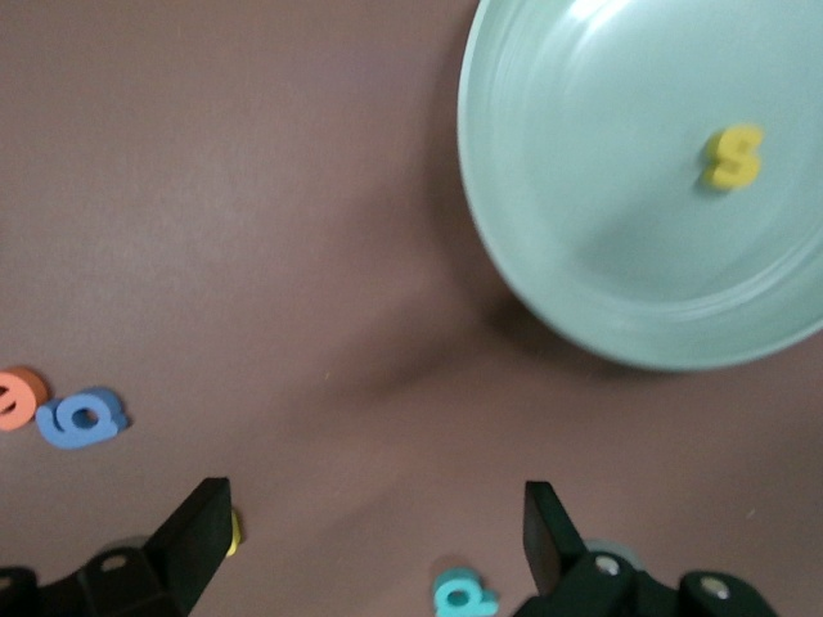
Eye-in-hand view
Q: Work out how far left or right the pale mint-green round plate at x=596, y=102 is from the claw.
A: 8.5 cm to the right
Q: Which vertical adjustment, up or down in the camera picture, aims the jaws straight at the pale mint-green round plate at x=596, y=102?
A: up
